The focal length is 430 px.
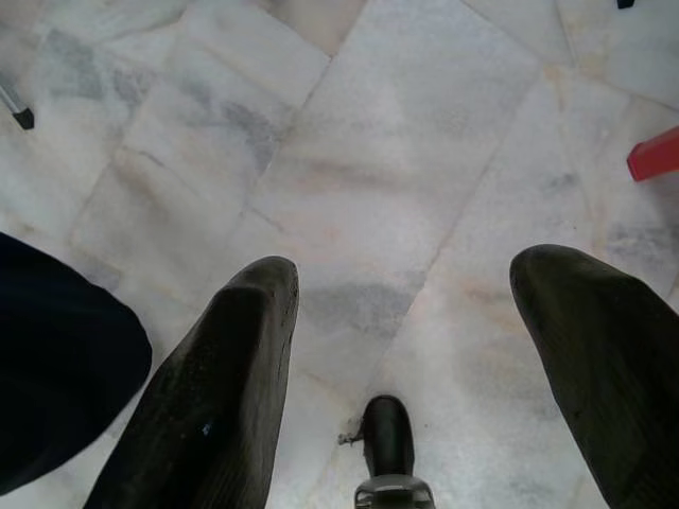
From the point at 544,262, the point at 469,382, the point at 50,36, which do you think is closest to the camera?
the point at 544,262

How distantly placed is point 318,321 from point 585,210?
44.6 centimetres

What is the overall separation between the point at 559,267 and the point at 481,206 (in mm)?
623

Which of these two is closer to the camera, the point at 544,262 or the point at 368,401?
the point at 544,262

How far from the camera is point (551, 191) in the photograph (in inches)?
26.33

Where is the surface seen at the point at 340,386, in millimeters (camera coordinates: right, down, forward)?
(-2, 207, 657)

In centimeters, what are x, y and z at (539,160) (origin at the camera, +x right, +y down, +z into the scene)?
(31.2, -14.3, 67.6)

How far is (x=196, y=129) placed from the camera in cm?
74.6

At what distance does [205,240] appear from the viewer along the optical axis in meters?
0.718

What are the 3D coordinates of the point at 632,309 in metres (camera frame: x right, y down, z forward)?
(0.044, 0.009, 0.065)

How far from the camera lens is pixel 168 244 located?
2.391 ft

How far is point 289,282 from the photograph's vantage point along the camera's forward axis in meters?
0.090

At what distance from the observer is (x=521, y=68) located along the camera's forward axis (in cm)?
69.4

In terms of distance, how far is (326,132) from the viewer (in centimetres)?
71.4

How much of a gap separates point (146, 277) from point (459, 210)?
530 millimetres

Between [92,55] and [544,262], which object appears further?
[92,55]

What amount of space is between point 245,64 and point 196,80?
0.093m

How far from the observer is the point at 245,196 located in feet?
2.348

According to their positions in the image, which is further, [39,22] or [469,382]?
[39,22]

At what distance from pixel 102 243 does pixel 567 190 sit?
0.775 metres

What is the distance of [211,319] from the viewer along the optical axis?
0.067m

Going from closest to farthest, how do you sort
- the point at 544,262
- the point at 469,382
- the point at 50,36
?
1. the point at 544,262
2. the point at 469,382
3. the point at 50,36

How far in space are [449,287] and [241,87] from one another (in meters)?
0.489
